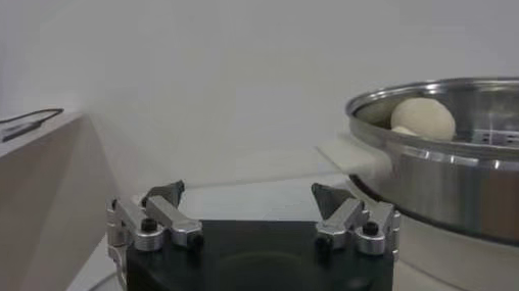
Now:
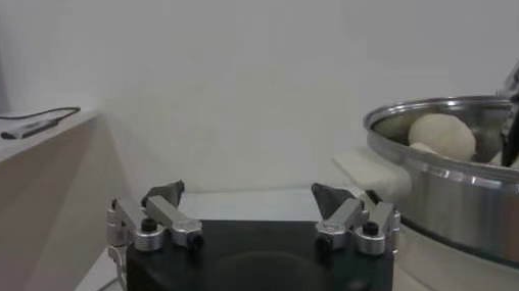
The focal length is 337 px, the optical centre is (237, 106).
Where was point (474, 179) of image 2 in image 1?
[452, 158]
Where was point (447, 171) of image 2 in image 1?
[427, 151]
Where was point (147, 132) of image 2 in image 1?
[133, 130]
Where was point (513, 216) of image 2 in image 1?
[490, 192]
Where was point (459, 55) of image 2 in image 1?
[439, 39]
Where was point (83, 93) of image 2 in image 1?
[65, 94]
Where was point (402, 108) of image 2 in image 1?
[383, 94]
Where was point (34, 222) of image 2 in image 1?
[22, 227]
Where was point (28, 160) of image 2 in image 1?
[12, 165]
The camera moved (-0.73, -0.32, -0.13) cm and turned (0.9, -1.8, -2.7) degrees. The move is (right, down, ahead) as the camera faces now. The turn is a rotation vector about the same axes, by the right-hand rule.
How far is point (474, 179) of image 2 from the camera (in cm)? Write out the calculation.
Match in image 1: (452, 158)
Lens distortion: small
With the camera's turn undone = (452, 158) rotated by (-0.9, 1.8, 2.7) degrees = (465, 175)
Shift in x = 465 - 474 = -9 px, too small to triangulate
Estimated depth ≈ 23.3 cm
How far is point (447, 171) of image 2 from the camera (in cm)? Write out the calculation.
Match in image 1: (427, 151)
Lens distortion: small
With the camera's turn undone = (427, 151) rotated by (-0.9, 1.8, 2.7) degrees = (439, 167)
Shift in x = 439 - 447 = -8 px, too small to triangulate
Estimated depth ≈ 24.6 cm
